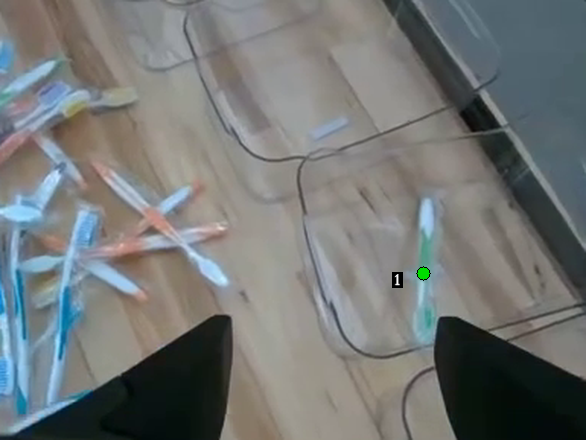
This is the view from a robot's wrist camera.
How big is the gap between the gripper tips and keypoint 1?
15.3 inches.
